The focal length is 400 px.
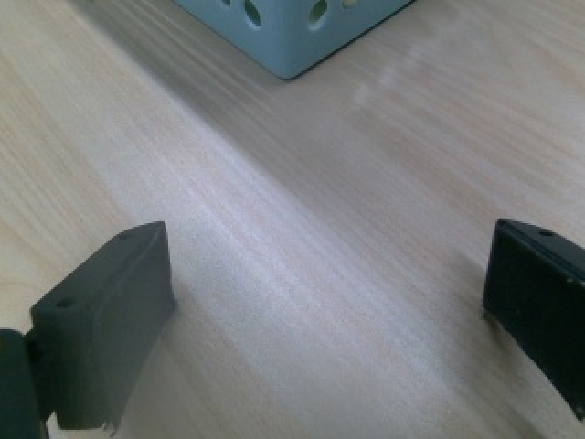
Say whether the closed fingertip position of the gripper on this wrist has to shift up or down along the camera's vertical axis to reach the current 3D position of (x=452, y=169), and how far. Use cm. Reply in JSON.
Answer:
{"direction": "up", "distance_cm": 2.2}

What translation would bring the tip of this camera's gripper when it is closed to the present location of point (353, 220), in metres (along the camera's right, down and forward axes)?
(0.008, -0.006, 0.000)

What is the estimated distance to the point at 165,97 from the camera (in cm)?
13.7

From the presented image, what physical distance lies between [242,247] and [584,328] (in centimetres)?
7.7

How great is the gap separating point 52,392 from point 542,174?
0.132m

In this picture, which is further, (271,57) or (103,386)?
(271,57)

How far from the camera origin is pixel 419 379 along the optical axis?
9.2 centimetres

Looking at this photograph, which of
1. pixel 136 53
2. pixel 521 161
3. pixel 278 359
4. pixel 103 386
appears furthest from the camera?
pixel 136 53

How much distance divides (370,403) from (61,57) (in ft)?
0.516

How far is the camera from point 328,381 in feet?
0.304

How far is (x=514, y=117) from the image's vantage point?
0.129 metres

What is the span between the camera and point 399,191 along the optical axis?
117 millimetres

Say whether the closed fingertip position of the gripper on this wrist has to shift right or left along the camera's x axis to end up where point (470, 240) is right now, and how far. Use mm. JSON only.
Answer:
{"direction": "right", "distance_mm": 40}

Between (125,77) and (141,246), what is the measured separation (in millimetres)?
90

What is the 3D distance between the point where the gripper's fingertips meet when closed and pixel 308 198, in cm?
1.4

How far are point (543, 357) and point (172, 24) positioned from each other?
161mm

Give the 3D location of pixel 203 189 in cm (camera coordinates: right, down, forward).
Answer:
(-2.6, -0.9, 11.9)

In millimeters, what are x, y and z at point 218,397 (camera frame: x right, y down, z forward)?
(-17, 41, 92)

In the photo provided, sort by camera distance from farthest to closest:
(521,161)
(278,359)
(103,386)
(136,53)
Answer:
1. (136,53)
2. (521,161)
3. (278,359)
4. (103,386)

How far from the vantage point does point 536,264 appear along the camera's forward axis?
7.1 cm

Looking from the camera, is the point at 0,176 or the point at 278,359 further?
the point at 0,176

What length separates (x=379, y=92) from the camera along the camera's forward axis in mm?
136

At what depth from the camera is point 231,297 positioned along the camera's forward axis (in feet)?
0.338

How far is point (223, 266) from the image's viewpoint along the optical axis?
0.107m

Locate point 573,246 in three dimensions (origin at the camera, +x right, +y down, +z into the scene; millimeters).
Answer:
(52, 5, 73)

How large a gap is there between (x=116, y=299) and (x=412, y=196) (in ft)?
0.275

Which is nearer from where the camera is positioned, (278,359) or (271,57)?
(278,359)
